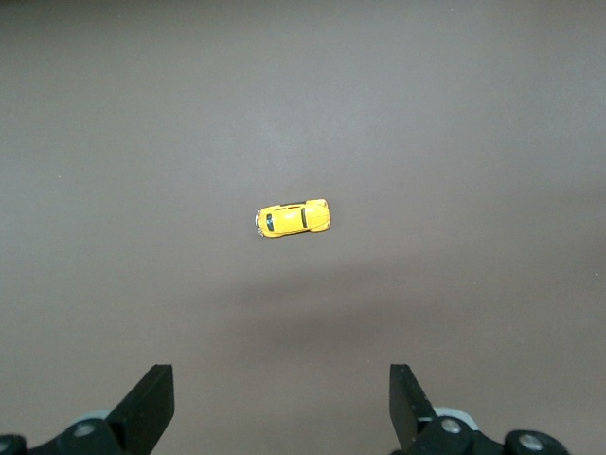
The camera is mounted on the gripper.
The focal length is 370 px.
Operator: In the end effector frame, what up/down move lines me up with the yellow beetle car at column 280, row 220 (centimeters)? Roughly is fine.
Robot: 5 up
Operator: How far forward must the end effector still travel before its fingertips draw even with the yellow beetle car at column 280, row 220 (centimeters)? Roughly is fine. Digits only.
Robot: 38
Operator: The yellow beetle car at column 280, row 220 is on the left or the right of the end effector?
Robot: left
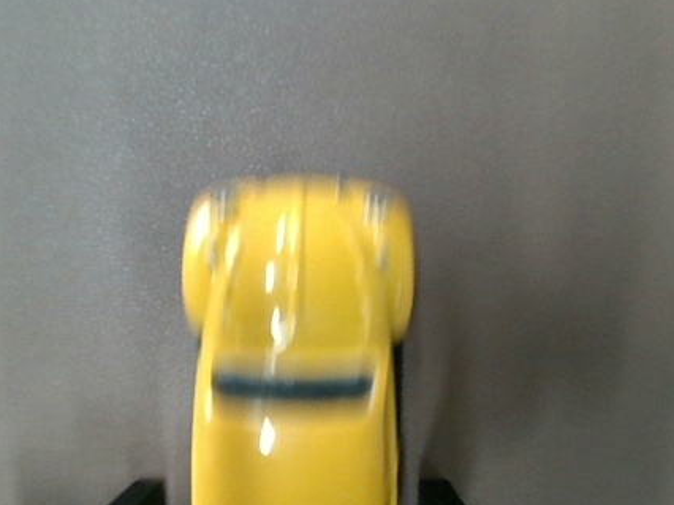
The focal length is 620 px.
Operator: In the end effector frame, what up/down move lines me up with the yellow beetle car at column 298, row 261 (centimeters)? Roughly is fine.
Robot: 7 up
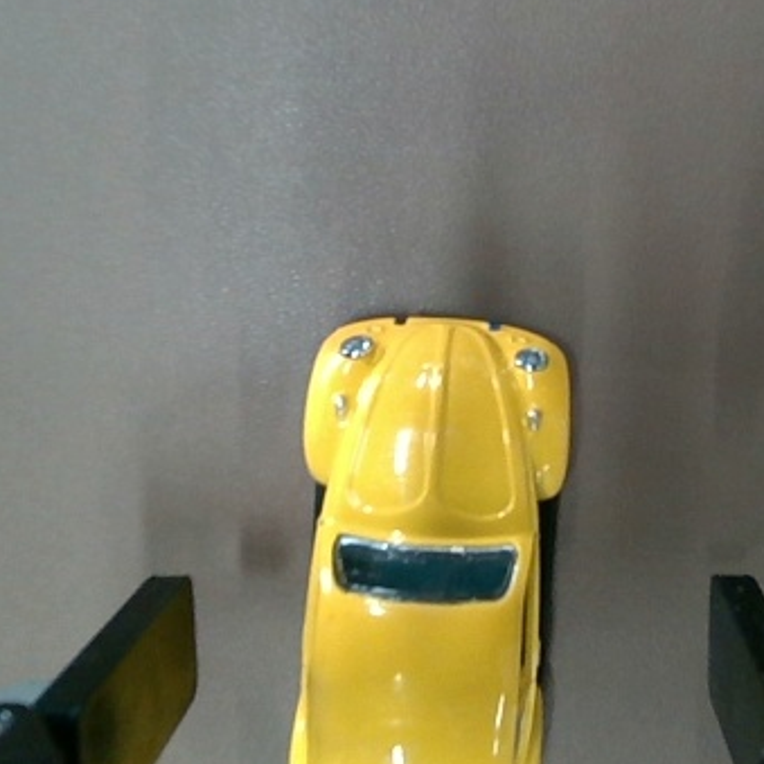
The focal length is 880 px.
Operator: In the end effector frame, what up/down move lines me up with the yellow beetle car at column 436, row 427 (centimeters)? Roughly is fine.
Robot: 4 up
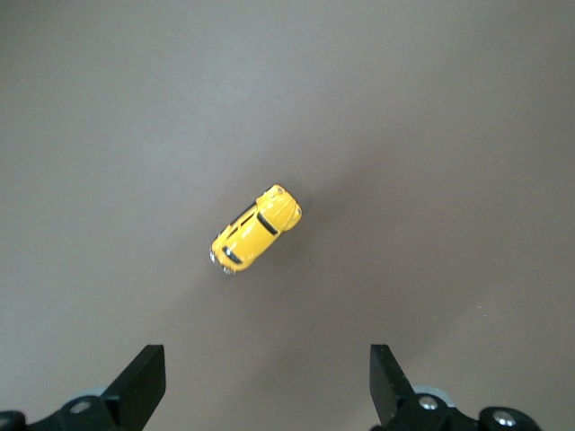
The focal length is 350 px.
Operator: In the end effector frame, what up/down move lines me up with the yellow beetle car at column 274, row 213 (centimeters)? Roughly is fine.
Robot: 5 up
